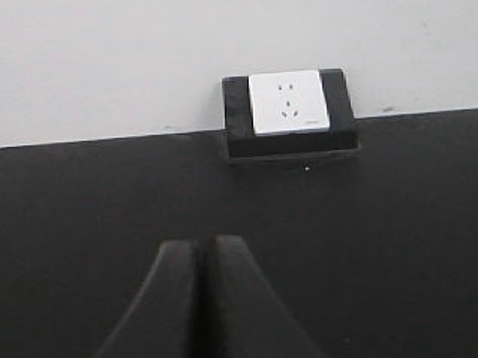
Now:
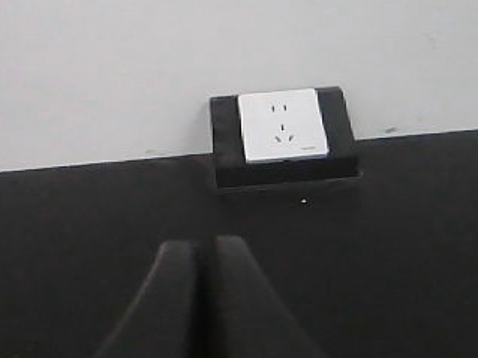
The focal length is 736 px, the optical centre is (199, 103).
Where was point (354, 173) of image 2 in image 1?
[353, 145]
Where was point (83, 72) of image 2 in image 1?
[107, 54]
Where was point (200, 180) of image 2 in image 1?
[213, 152]
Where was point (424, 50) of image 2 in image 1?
[419, 35]
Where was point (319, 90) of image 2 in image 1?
[322, 71]
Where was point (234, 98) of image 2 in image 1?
[245, 78]
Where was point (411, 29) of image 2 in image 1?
[407, 16]
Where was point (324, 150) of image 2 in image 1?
[326, 124]
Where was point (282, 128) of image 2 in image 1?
[288, 104]
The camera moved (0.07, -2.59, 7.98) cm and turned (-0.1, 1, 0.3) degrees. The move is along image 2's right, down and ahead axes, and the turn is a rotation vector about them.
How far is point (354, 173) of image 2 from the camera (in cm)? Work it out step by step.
In image 1: (353, 145)
Lens distortion: small
Without the rotation = (353, 145) rotated by (0.1, -1, -0.3) degrees = (340, 143)
Disparity in y = 143 − 173 = -30 px
Pixels from centre = 143 − 103 = 40 px
Depth = (focal length × move down − pixels from centre × move ahead) ÷ disparity = (736 × (-2.59) − 40 × 7.98) ÷ (-30) = (-1906.24 − 319.2) ÷ (-30) = -2225.44 ÷ (-30) = 74.2 cm
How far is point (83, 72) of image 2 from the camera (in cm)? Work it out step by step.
In image 1: (107, 54)
Lens distortion: small
Without the rotation = (107, 54) rotated by (0.1, -1, -0.3) degrees = (94, 53)
Disparity in y = 53 − 72 = -19 px
Pixels from centre = 53 − 103 = -50 px
Depth = (focal length × move down − pixels from centre × move ahead) ÷ disparity = (736 × (-2.59) − (-50) × 7.98) ÷ (-19) = (-1906.24 − (-399)) ÷ (-19) = -1507.24 ÷ (-19) = 79.3 cm
